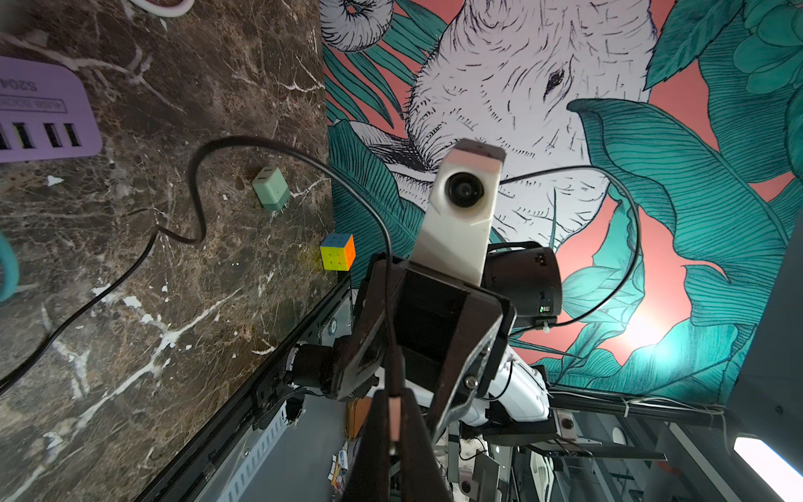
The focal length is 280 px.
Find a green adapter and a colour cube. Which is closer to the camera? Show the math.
Green adapter: pixel (272, 189), depth ~ 38.5 cm
Colour cube: pixel (338, 252), depth ~ 58.6 cm
Comparison: 38.5 < 58.6
Answer: green adapter
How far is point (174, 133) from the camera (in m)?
0.272
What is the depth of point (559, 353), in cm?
71.5
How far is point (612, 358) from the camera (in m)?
0.689
